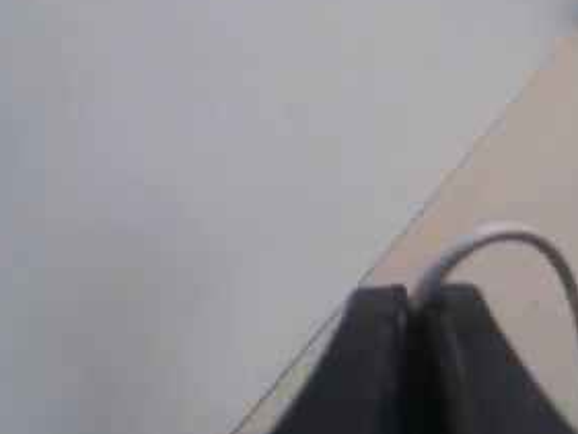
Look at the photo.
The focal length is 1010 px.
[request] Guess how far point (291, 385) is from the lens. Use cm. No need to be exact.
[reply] 85 cm
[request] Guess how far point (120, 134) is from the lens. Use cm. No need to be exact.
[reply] 64 cm
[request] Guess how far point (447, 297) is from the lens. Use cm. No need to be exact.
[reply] 11 cm
